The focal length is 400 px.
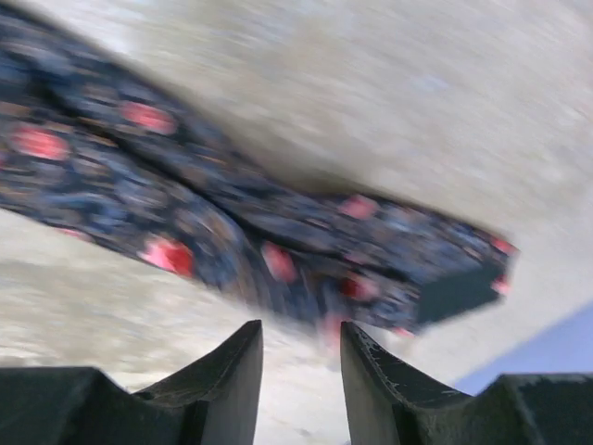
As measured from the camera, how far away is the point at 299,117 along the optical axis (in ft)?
0.451

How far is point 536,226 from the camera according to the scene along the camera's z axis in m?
0.198

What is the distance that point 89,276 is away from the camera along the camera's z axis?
0.171m

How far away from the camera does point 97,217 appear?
0.148m

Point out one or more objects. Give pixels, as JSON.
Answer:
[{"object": "tie", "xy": [184, 213]}]

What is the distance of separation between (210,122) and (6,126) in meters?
0.061

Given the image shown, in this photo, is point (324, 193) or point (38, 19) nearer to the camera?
point (38, 19)

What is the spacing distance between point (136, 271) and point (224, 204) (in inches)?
2.02

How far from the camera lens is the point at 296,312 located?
0.206m

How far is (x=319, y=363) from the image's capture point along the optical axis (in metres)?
0.252

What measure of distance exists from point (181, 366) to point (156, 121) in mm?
153

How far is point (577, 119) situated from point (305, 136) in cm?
11.1

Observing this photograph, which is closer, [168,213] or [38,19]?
[38,19]

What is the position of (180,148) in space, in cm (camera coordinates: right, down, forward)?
(-3.9, -2.5, 13.7)

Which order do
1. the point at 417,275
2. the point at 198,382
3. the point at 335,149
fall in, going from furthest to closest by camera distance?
the point at 417,275
the point at 335,149
the point at 198,382

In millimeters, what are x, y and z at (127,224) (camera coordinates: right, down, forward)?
(-64, 1, 153)

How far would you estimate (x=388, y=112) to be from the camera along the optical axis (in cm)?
14.2

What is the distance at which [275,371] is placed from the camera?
0.250 meters
